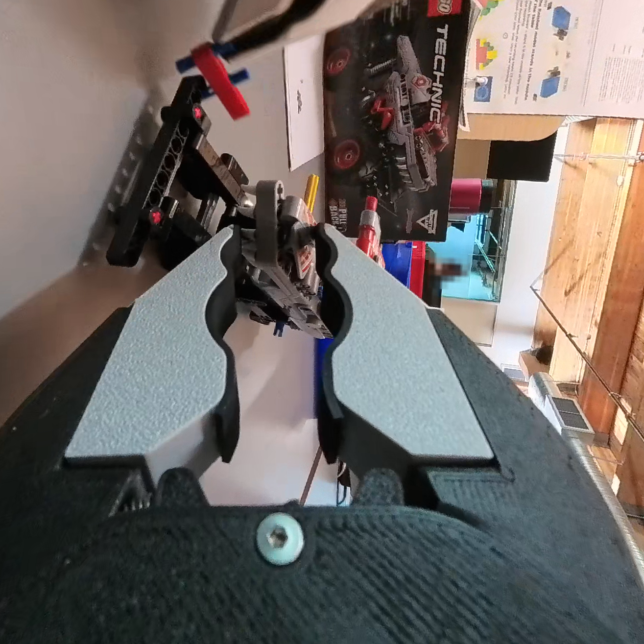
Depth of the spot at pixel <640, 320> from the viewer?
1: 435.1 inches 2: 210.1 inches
2
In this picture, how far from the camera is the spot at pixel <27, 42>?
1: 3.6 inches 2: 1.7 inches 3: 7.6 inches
1
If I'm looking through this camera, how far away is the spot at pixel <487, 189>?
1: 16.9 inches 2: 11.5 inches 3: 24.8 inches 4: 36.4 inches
3
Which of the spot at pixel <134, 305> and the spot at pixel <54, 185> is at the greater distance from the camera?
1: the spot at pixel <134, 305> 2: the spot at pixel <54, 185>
2
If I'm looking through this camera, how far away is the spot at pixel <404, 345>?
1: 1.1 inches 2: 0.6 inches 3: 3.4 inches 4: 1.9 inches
3
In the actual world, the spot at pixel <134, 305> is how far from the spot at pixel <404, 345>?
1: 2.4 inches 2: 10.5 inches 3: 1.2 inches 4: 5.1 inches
1
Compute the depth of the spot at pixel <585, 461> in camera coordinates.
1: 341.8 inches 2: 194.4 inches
2
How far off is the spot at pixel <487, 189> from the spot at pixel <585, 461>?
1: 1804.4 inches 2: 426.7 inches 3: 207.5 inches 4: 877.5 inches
3
